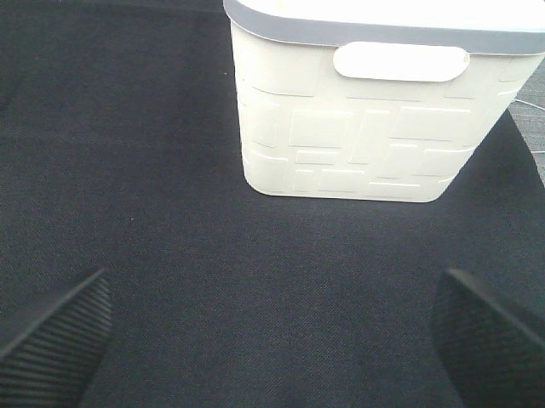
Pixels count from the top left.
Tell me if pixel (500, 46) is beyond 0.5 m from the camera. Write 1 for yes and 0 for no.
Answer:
0
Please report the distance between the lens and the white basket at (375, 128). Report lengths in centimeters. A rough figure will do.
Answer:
34 cm
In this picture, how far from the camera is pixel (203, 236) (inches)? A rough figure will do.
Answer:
15 in
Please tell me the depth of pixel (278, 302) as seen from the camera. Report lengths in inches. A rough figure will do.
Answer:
14 in
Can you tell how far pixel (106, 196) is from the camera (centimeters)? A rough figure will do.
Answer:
41 cm
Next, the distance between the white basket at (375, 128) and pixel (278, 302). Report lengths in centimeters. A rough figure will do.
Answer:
16 cm
